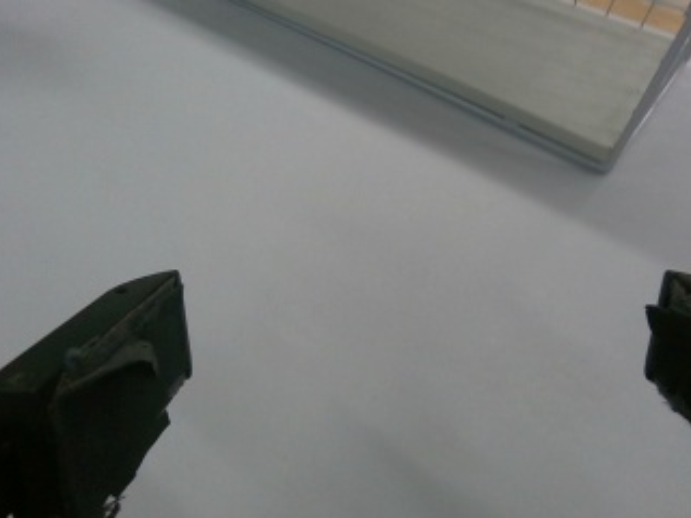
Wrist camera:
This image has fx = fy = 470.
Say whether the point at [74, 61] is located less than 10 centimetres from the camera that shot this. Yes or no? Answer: No
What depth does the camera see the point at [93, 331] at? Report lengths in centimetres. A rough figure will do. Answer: About 7 centimetres
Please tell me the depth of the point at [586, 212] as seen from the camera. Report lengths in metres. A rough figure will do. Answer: About 0.23 metres
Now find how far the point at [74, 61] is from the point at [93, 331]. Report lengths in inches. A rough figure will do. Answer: About 12 inches
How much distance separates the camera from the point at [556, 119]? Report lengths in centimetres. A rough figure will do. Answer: About 25 centimetres
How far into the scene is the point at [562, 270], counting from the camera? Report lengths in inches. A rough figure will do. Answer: About 8 inches
